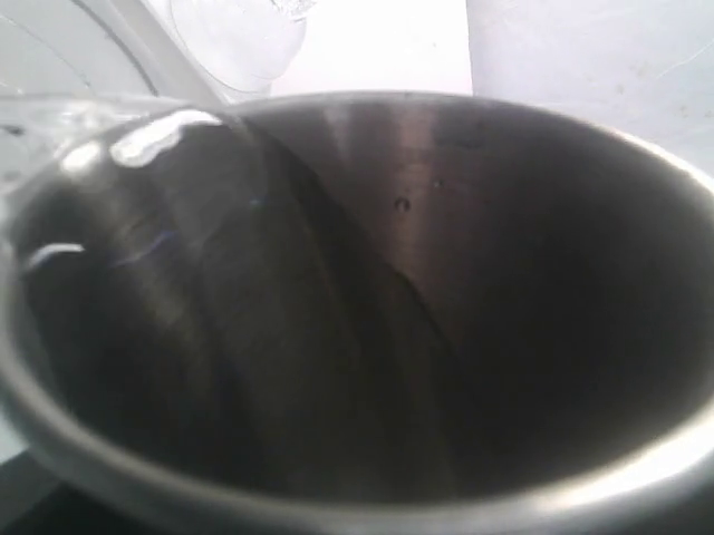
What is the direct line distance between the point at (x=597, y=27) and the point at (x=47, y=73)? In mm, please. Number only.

702

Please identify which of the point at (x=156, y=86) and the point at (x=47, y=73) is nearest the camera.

point at (x=47, y=73)

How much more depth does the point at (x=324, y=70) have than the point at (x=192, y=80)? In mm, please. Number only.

157

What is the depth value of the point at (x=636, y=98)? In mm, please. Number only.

690

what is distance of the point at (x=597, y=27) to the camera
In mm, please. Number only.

750

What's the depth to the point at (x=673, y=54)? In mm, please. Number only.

679

